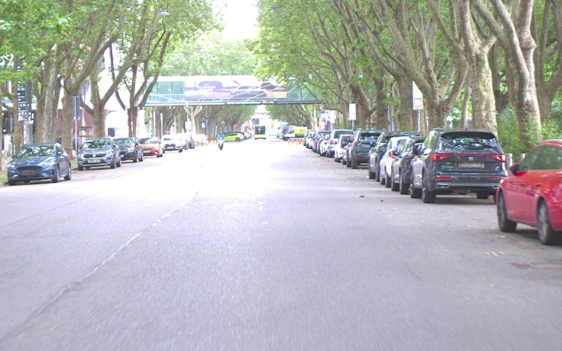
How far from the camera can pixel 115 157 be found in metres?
69.3

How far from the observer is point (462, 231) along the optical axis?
22298mm

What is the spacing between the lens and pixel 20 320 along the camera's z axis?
12.0m

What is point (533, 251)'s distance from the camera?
18.8m

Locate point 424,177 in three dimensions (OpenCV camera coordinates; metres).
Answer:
(3.40, 0.04, 34.19)

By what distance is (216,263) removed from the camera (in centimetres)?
1681

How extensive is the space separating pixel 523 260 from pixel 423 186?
17271 mm

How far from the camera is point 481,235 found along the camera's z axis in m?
21.3

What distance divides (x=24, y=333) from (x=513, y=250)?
904 centimetres

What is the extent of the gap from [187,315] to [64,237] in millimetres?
9872

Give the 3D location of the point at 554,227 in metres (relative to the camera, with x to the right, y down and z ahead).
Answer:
(3.71, 0.70, 19.62)

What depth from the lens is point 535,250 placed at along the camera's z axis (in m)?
18.7

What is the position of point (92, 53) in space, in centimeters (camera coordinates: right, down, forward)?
(-1028, -665, 7899)

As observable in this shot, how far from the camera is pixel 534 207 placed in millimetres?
20644

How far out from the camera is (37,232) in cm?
2310
